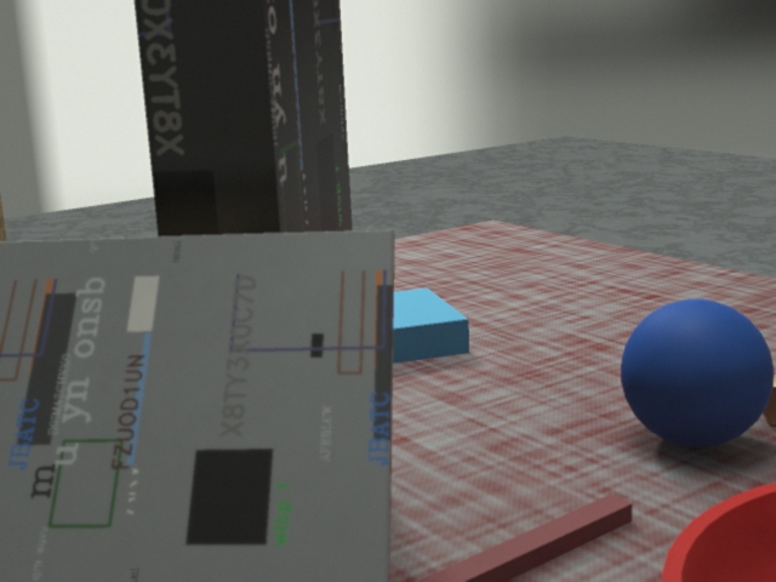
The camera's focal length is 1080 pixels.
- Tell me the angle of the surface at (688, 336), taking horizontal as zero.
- 43 degrees
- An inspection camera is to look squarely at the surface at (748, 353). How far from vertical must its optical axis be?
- 62 degrees
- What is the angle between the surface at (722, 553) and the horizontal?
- 75 degrees
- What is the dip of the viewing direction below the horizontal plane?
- 15 degrees
